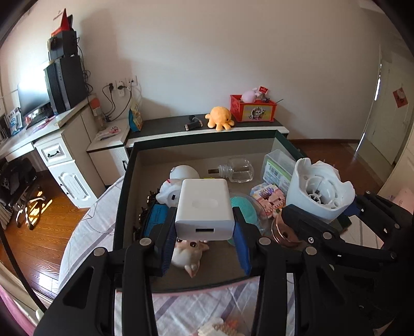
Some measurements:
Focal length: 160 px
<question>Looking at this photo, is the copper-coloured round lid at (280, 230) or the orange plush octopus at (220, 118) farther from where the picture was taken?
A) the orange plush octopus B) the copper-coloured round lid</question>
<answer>A</answer>
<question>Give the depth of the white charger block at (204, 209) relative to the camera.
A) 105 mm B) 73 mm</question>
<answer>A</answer>
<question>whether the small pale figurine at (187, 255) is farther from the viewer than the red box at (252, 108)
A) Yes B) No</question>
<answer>B</answer>
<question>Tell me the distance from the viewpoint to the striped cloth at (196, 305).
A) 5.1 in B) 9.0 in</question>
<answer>A</answer>
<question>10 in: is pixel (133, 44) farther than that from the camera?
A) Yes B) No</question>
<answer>A</answer>
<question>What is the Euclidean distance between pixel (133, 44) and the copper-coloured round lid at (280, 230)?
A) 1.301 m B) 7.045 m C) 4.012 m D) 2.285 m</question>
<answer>A</answer>
